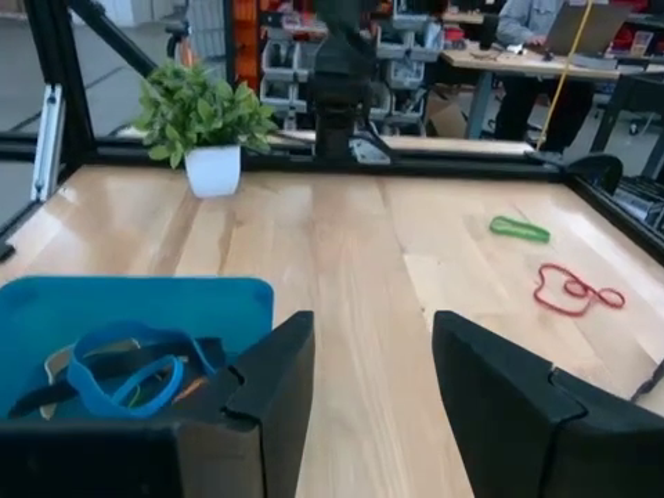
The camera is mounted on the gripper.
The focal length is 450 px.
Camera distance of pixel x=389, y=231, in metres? 0.527 metres
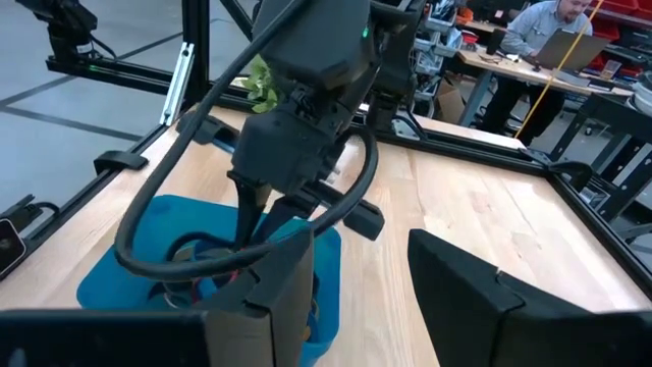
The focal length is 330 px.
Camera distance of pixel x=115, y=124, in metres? 1.889 metres
